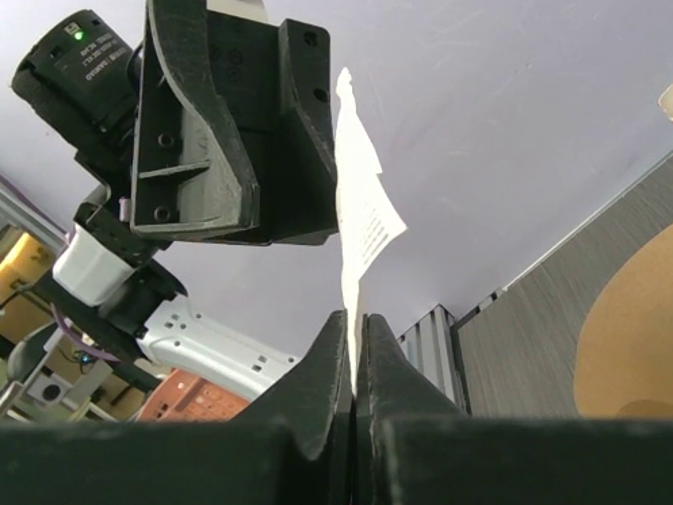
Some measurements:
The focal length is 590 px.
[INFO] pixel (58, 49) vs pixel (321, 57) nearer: Pixel (321, 57)
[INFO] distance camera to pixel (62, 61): 12 inches
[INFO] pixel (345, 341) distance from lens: 5 inches
